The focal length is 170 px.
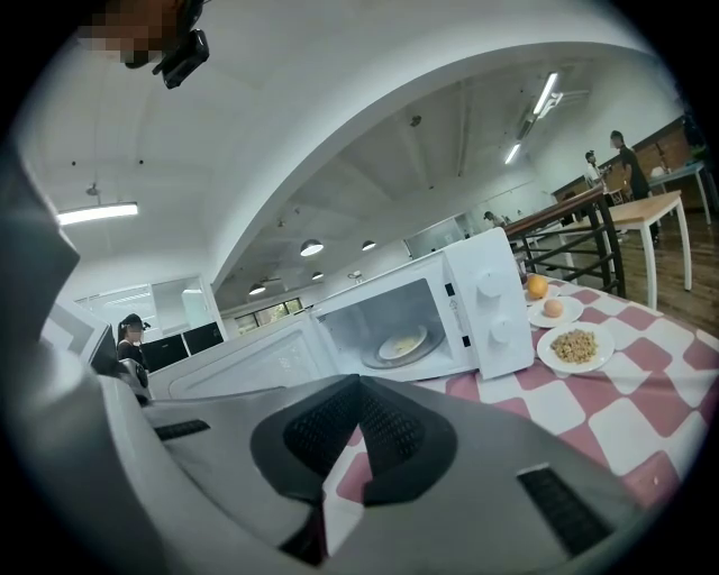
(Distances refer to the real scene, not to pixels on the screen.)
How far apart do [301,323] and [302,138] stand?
158.9 cm

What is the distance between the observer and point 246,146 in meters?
1.335

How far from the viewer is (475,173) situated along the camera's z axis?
117.17 inches

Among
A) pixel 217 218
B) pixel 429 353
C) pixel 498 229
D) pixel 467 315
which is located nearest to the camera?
pixel 498 229

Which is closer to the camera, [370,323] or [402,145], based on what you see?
[370,323]

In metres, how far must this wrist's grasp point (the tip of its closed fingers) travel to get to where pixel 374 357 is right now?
0.366

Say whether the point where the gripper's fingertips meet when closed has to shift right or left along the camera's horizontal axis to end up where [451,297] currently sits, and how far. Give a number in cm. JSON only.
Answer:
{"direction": "right", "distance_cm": 16.6}

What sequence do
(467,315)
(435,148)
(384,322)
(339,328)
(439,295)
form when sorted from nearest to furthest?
(467,315) → (439,295) → (339,328) → (384,322) → (435,148)

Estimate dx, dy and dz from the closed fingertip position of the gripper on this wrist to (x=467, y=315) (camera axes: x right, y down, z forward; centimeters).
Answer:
(17.6, -1.0, 12.8)

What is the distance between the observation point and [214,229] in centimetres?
199.2

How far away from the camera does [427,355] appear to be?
1.133 ft

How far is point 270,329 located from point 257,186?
1837mm

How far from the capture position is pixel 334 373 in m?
0.403

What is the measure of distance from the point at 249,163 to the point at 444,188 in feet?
12.522

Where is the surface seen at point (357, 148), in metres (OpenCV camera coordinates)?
(-0.011, -2.017, 2.060)

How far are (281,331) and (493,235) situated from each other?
41.4 cm

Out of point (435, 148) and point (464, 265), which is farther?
point (435, 148)

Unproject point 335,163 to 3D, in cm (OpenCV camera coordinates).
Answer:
(-34.6, -185.5, 219.0)

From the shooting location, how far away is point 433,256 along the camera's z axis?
0.273 m

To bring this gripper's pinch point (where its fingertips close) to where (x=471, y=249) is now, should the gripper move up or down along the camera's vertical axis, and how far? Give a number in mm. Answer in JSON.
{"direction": "up", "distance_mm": 108}

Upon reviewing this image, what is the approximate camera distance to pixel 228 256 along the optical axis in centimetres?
202.7

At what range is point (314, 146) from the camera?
1.109 meters

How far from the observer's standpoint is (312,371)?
363 mm

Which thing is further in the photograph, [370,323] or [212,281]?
[212,281]

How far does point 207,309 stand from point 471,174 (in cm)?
600.1

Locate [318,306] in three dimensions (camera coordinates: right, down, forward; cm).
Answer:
(-9.7, 4.5, 40.2)

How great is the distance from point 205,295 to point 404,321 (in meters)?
3.329
